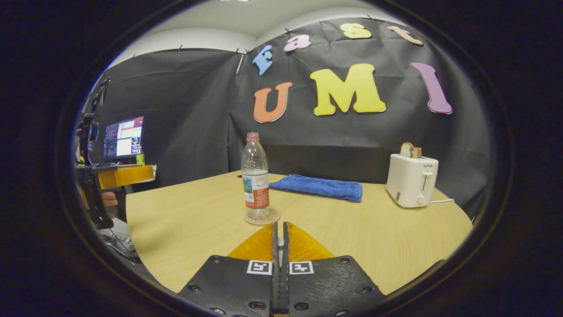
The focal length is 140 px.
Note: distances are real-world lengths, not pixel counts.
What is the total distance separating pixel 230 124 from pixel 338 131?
0.86m

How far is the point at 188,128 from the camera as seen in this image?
0.88 meters

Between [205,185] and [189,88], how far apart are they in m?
0.96

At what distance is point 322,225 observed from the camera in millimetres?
281

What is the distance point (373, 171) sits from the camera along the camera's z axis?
1.720ft

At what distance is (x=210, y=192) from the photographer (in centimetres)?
50.9

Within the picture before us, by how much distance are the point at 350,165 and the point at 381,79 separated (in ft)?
1.63

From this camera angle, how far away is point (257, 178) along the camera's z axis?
0.30 meters

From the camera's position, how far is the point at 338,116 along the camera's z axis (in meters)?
0.60

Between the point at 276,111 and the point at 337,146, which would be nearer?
the point at 337,146

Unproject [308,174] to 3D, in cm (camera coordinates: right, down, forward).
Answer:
(13.5, 6.9, 71.9)

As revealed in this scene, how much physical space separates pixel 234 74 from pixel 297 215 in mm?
1435

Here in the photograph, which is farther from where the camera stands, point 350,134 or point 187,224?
point 350,134

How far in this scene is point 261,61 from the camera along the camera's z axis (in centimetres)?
90.5

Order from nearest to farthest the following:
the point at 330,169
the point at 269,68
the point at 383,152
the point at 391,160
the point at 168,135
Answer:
the point at 391,160, the point at 383,152, the point at 330,169, the point at 168,135, the point at 269,68

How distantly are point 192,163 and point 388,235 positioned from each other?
118.6 cm

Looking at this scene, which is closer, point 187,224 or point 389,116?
point 187,224

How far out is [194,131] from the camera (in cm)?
91.2

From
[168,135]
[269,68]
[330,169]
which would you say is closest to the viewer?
[330,169]

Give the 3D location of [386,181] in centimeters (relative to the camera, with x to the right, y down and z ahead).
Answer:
(45.8, 9.4, 49.0)

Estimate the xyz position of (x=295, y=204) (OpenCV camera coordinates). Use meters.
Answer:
(0.039, 0.145, 0.408)

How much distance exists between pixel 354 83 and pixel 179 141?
1.20 m

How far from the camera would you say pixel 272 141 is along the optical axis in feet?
2.76
